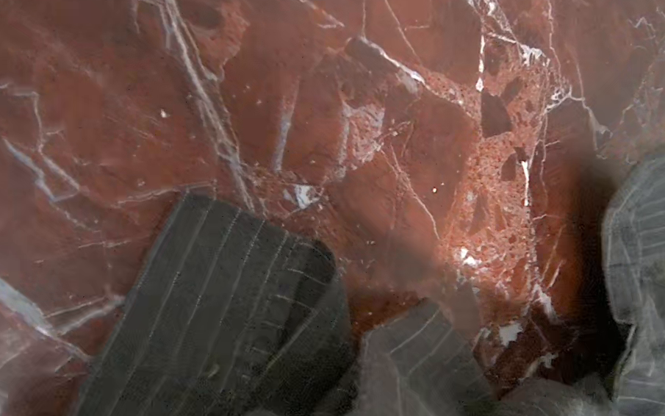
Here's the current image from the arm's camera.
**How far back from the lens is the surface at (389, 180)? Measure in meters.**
Around 0.246 m.

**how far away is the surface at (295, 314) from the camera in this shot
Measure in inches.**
Roughly 8.7 in from the viewpoint.

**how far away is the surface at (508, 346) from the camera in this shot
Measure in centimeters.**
Depth: 31.1 cm.

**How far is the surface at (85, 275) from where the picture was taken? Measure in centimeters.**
Close to 18.5 cm.

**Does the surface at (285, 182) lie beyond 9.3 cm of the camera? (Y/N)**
Y.

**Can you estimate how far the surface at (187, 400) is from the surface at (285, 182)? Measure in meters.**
Approximately 0.091 m.

